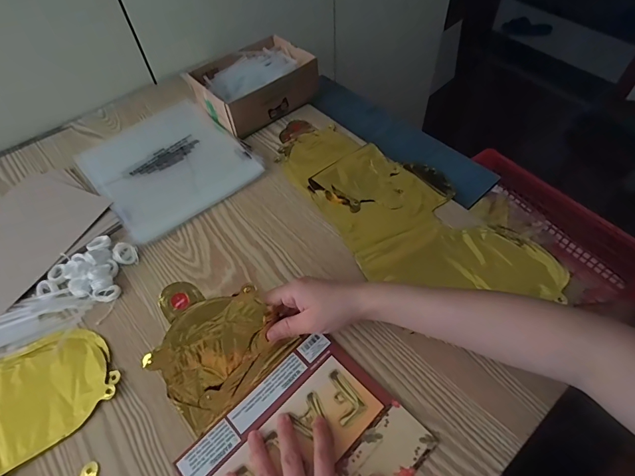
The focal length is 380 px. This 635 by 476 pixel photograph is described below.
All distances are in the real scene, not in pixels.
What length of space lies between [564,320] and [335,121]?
1.495ft

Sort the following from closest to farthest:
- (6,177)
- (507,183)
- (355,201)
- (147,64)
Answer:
1. (355,201)
2. (6,177)
3. (147,64)
4. (507,183)

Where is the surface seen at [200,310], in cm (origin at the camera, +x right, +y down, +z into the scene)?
(-11.1, 6.8, 36.2)

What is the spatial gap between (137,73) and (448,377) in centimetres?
73.9

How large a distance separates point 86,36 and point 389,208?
594 mm

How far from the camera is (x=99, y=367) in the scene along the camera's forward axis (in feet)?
1.375

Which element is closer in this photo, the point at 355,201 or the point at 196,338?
the point at 196,338

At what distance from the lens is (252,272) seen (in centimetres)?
48.4

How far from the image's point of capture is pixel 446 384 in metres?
0.396

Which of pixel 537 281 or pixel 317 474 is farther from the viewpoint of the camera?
pixel 537 281

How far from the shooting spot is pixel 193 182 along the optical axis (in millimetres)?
574

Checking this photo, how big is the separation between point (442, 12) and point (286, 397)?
129.8 cm

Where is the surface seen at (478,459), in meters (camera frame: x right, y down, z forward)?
(0.149, 0.204, 0.354)

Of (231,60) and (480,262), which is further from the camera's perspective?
(231,60)

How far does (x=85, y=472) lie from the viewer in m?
0.364

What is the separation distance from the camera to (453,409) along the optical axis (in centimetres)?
38.2

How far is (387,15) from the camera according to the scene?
1.289 m

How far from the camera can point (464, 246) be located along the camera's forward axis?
1.593ft

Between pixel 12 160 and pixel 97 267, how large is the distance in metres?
0.334

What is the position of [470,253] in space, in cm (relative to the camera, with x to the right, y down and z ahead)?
(19.2, 2.0, 48.0)

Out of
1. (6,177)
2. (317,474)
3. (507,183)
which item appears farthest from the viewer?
(507,183)

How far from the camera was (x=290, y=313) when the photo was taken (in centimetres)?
40.6

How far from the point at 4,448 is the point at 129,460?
0.413ft
